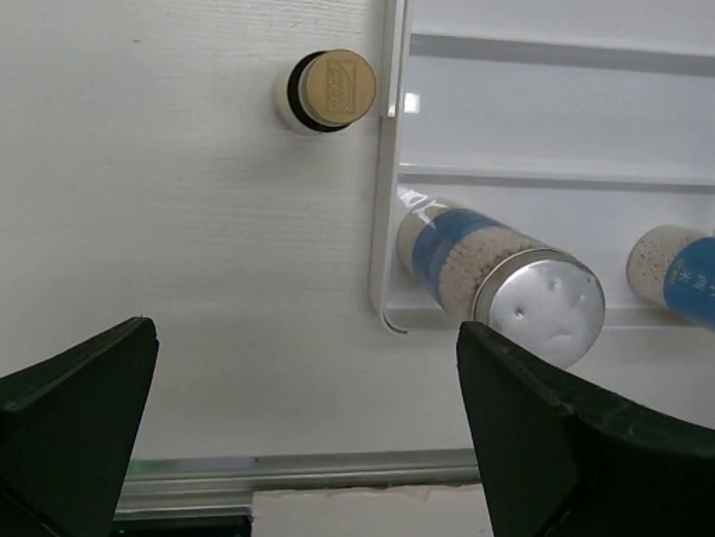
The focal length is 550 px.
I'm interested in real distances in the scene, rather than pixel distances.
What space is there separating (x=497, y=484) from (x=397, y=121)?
248 millimetres

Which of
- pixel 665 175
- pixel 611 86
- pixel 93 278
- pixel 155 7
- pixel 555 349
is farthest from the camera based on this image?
pixel 665 175

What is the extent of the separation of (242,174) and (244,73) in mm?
64

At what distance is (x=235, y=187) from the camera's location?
1.174 ft

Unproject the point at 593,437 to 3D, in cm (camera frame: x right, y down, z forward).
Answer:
(3.2, 2.3, 7.6)

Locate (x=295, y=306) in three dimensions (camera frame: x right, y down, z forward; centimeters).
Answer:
(-4.4, 2.7, 38.8)

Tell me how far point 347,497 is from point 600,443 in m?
0.396

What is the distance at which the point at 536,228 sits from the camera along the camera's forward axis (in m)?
0.399

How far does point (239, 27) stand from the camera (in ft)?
1.090

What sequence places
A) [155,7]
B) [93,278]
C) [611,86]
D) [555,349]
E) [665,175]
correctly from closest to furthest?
[555,349] → [155,7] → [93,278] → [611,86] → [665,175]

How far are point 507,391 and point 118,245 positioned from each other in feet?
1.020

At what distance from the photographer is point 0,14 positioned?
0.306 metres

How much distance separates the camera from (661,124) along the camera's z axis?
0.394 meters

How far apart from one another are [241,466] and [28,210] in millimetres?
240

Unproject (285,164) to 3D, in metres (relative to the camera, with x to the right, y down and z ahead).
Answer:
(-0.048, -0.069, 0.360)

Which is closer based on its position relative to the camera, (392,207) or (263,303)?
(392,207)

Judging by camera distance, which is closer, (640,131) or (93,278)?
(93,278)

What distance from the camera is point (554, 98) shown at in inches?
14.73

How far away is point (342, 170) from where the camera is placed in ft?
1.205

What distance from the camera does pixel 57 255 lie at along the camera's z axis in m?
0.348

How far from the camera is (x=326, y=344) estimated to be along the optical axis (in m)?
0.400

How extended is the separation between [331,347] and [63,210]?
205 mm

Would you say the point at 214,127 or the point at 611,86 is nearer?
the point at 214,127
